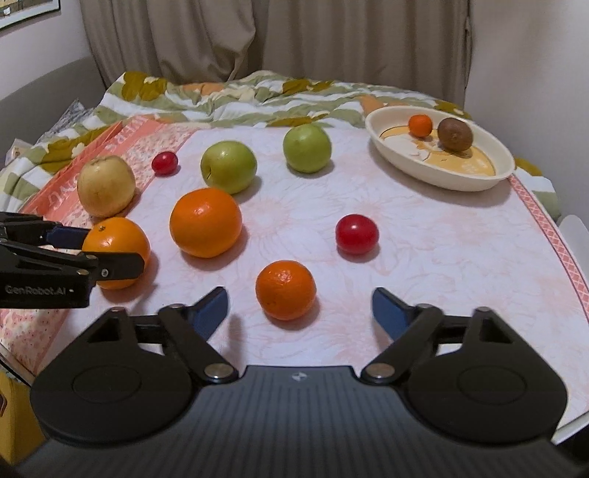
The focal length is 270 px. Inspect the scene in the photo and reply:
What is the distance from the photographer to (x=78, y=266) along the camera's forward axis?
4.42 inches

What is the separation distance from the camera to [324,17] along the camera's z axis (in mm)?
1085

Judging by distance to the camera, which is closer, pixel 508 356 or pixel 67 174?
pixel 508 356

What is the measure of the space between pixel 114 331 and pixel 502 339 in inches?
5.03

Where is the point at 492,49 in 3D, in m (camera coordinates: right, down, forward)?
(0.841, -0.765, 0.775)

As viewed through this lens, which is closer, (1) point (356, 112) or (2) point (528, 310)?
(2) point (528, 310)

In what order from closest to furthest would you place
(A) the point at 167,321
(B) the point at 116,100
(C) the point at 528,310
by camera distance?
(A) the point at 167,321 → (C) the point at 528,310 → (B) the point at 116,100

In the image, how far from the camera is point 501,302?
0.164 metres

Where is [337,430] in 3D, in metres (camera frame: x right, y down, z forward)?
(0.007, 0.037, 0.039)

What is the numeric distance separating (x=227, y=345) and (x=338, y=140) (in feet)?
0.936

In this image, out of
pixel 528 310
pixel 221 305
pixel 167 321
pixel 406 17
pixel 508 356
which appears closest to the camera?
pixel 508 356

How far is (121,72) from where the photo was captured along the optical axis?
3.987 feet

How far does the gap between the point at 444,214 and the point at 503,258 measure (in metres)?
0.073

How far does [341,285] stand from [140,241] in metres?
0.151

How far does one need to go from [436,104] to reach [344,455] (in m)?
1.207

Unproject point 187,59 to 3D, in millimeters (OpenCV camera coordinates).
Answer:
(-580, -881, 1169)

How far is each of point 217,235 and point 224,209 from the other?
2.0 centimetres

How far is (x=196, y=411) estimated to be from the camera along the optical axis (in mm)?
42

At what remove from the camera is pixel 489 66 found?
0.837 m

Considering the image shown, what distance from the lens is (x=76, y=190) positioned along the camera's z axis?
299 millimetres

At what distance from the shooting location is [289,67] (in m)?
1.300

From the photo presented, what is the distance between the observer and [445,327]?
0.261 ft
